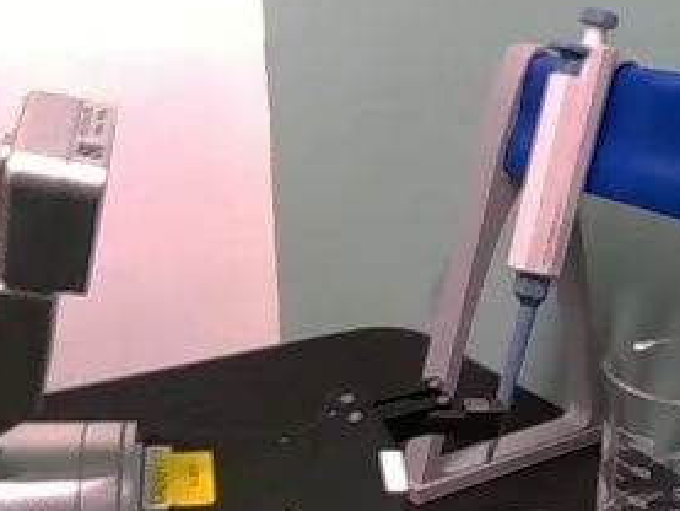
Question: The point at <389, 84>: more than 64 cm from the lens or not?
Answer: Yes.

Question: What depth does the camera see the point at <6, 409> at? (Unit: centimetres) Reply in plain English.
Answer: It's 33.4 cm away.

Question: Of the point at <597, 323> and the point at <497, 504>, which has the smaller depth? Reply in plain English.
Answer: I'd say the point at <497, 504>.

Question: From the camera's point of view, which is nearer: the point at <644, 148> or the point at <200, 99>? Reply in plain English.
Answer: The point at <644, 148> is closer to the camera.

Question: From where this photo was taken, how far away is the point at <460, 327>? (Unit: centimetres) Reply in plain English.
Answer: Somewhere near 55.3 cm.

Question: Give the 3D distance separating the point at <6, 409> and the point at <597, 323>. (Unit: centimetres) Reply in plain English.
Answer: Just about 44.1 cm.

Question: Quick check: how far is the point at <389, 84> from the point at <497, 504>? (Unit: centimetres) Reply in plain English.
Answer: Approximately 41.3 cm.

